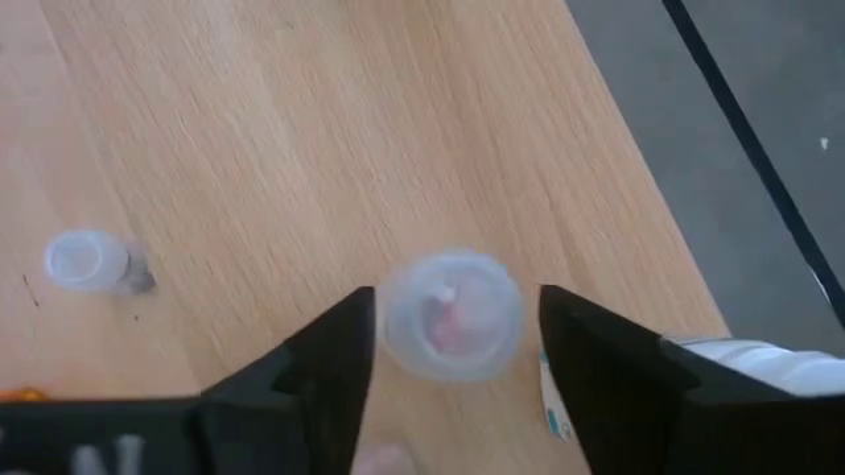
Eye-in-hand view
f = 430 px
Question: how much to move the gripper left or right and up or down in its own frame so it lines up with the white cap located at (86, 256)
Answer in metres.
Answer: The in-plane displacement from the gripper axis to the white cap located at (86, 256) amounts to 0.181 m left and 0.029 m down.

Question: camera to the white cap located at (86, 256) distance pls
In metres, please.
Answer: The estimated depth of the white cap located at (86, 256) from the camera is 0.215 m.

